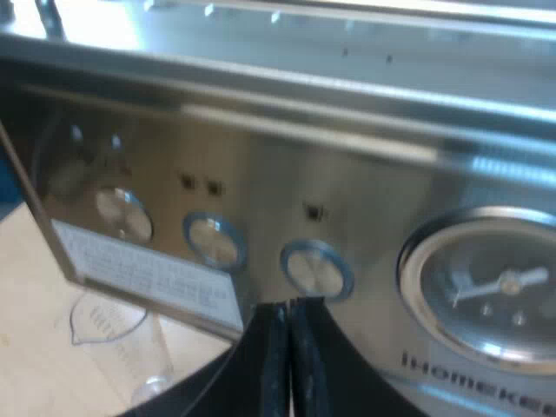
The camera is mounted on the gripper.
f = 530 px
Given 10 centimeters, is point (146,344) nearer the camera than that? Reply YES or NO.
NO

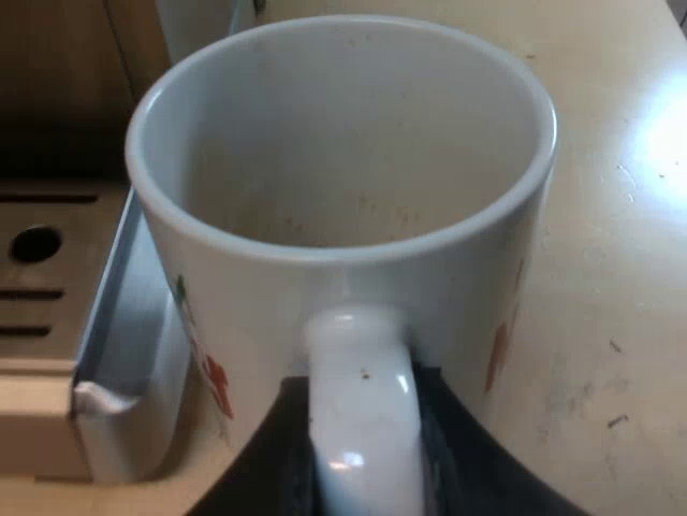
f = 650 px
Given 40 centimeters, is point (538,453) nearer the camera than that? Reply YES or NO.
YES

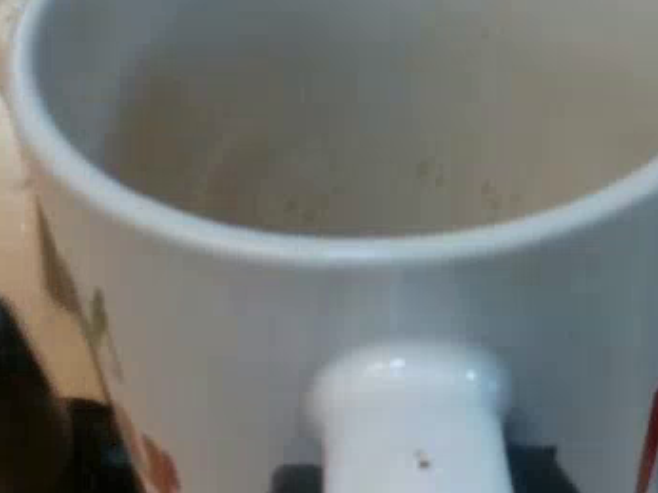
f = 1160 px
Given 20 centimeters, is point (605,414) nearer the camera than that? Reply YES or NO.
YES

